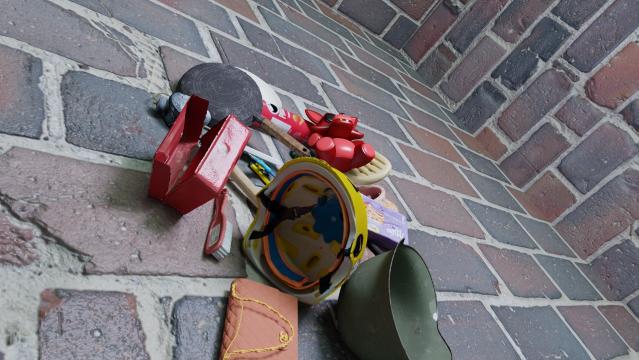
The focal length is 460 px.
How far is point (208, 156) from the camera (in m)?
0.713
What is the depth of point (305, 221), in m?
0.723
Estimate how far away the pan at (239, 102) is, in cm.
105.9
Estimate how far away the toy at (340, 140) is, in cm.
117.7
